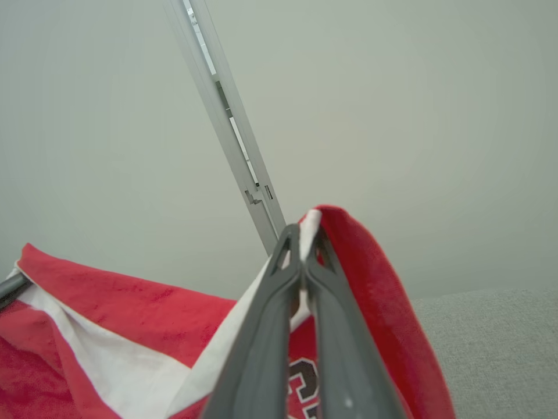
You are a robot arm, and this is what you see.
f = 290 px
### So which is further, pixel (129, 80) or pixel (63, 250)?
Pixel (63, 250) is further away.

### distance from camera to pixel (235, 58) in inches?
Looks like 22.6 inches.

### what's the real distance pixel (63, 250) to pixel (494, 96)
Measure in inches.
Roughly 45.6 inches.

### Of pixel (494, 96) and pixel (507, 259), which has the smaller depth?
Pixel (494, 96) is the nearer one.

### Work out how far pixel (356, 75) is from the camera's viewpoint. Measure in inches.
Looks like 21.2 inches.

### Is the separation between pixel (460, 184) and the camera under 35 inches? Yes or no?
Yes.

